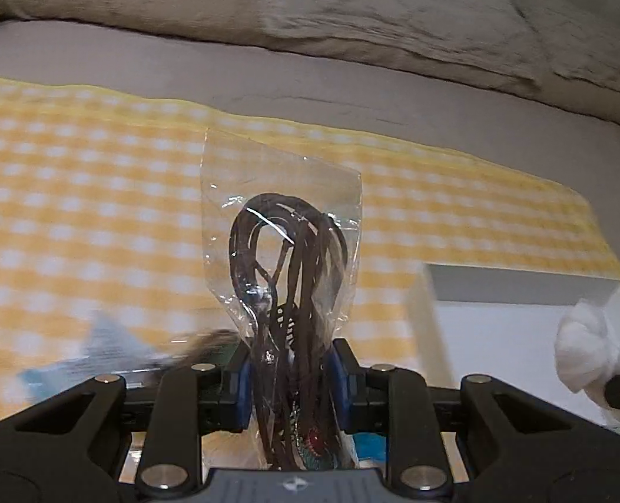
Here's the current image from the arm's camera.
Query: Has pixel (x=500, y=27) got more than 40 cm of space between it and the camera? (yes/no)
Result: yes
Query: Could you tell me how far apart pixel (x=499, y=32) and pixel (x=500, y=27) really are?
Result: around 1.9 cm
Query: Pixel (x=285, y=89) — depth?
Result: around 64.9 cm
Query: Give me the depth of pixel (x=172, y=242).
Result: around 38.3 cm
Query: Depth of pixel (x=610, y=146) from the viewer?
Result: around 90.6 cm
